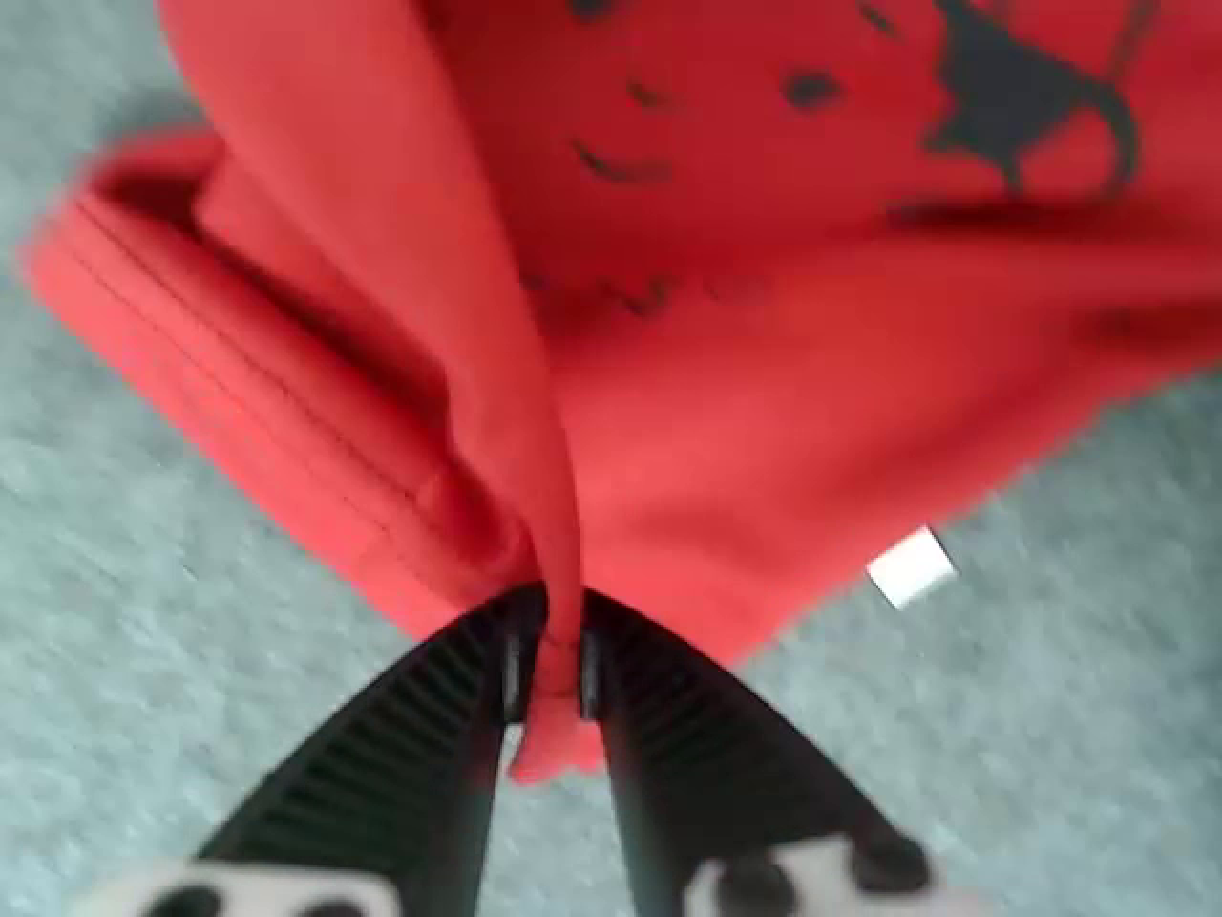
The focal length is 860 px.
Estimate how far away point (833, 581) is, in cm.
16.9
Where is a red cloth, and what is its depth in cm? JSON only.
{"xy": [732, 287], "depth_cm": 15.1}
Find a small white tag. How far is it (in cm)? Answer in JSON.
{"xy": [913, 564], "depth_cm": 17.6}
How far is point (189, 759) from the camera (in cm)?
21.1
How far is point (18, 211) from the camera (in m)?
0.172
